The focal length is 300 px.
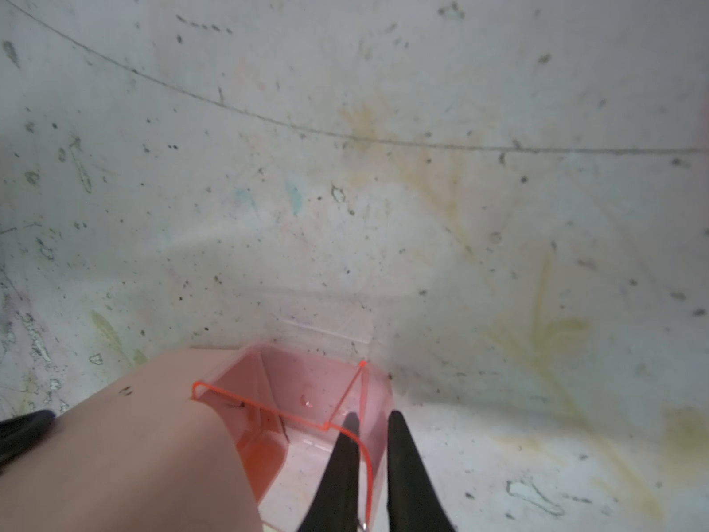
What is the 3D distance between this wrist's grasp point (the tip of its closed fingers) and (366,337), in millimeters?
27

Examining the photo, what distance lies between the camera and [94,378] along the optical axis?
0.20 m

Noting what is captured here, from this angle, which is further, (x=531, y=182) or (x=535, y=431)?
(x=535, y=431)

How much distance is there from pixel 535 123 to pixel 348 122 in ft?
0.16

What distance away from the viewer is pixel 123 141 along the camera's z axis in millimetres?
122

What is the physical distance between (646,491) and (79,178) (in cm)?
23.8

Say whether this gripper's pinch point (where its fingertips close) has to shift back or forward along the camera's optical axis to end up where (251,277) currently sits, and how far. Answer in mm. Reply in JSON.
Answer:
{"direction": "forward", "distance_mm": 22}

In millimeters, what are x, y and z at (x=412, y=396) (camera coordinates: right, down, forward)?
(21, 43, 106)

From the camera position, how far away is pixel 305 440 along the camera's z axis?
136 mm

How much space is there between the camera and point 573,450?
89 mm

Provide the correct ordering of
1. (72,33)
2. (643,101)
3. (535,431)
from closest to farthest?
(643,101) < (535,431) < (72,33)

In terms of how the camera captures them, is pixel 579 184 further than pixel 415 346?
No

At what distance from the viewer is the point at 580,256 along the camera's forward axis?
0.237 ft

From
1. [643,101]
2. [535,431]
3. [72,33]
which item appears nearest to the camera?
[643,101]

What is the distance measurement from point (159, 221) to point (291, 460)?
0.12m

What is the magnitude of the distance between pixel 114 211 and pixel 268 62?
0.10m

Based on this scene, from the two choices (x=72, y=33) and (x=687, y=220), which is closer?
(x=687, y=220)

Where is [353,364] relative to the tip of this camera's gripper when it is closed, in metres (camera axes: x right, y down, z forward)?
(-0.005, -0.015, 0.016)

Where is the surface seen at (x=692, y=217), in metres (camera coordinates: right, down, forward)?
(0.075, -0.010, 0.062)

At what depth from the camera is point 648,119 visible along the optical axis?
0.196 ft

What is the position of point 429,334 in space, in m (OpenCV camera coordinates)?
(0.025, 0.020, 0.096)

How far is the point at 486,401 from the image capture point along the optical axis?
95mm

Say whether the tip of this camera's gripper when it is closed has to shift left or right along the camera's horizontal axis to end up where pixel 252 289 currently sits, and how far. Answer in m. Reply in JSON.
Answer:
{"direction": "left", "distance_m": 0.045}

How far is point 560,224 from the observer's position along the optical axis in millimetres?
72

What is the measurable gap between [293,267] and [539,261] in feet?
0.26

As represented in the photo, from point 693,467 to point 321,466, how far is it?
5.03 inches

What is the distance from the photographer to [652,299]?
0.07 meters
